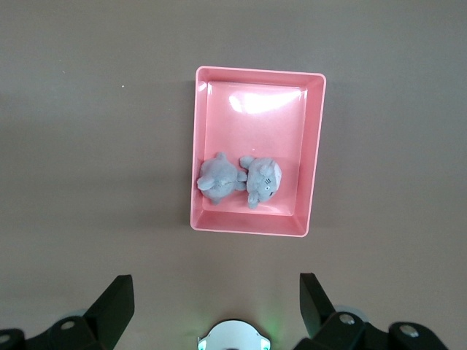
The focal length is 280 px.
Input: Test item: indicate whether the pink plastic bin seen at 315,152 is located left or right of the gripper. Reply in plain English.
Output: To grasp the pink plastic bin seen at 315,152, the jaws have to slide right.
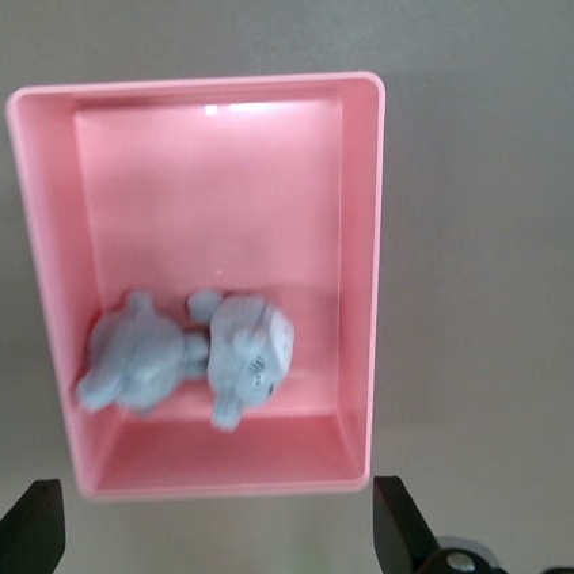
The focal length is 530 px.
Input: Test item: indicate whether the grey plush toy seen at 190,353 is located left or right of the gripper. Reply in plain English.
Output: To grasp the grey plush toy seen at 190,353, the jaws have to slide left.
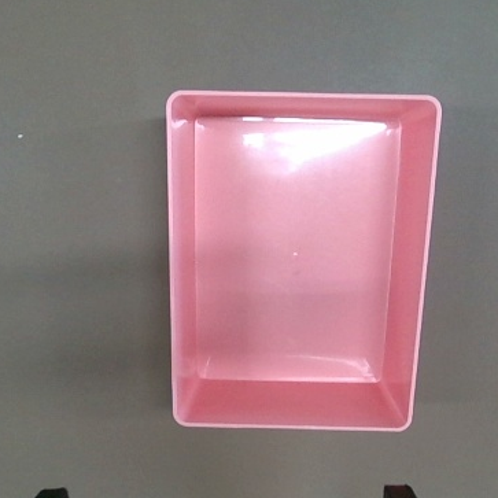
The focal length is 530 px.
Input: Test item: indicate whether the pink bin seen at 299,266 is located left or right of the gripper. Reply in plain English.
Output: To grasp the pink bin seen at 299,266, the jaws have to slide right.
